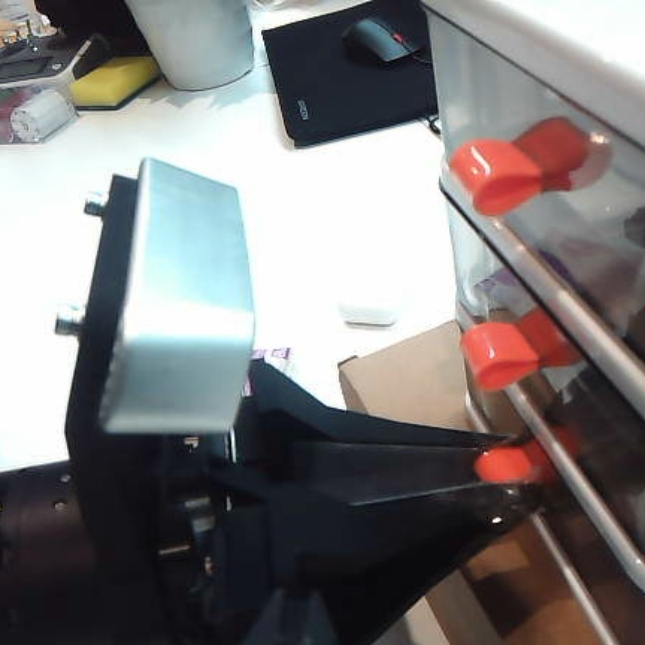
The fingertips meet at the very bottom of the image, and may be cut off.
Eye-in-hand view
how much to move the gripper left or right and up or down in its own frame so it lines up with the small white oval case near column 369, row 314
7 mm to the right; 132 mm down
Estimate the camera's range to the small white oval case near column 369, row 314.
454 mm
